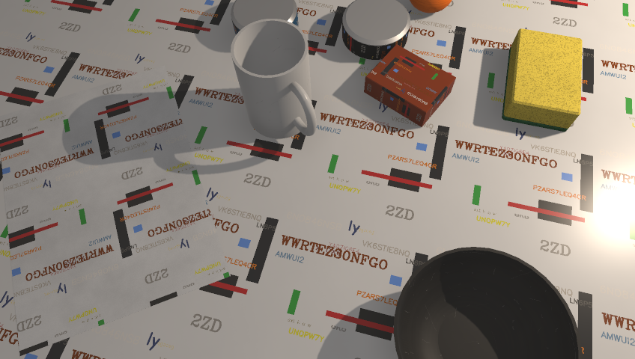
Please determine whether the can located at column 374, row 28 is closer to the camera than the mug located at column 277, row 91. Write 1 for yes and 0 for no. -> 0
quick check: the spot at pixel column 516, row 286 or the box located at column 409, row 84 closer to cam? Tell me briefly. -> Going with the spot at pixel column 516, row 286.
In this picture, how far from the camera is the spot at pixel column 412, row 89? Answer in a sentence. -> It's roughly 54.5 centimeters from the lens.
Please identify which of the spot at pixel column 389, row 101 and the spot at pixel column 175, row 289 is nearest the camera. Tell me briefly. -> The spot at pixel column 175, row 289, I think.
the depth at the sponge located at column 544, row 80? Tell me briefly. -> Close to 53.7 centimeters.
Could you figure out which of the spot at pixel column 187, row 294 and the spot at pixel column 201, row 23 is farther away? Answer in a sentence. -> The spot at pixel column 201, row 23 is further.
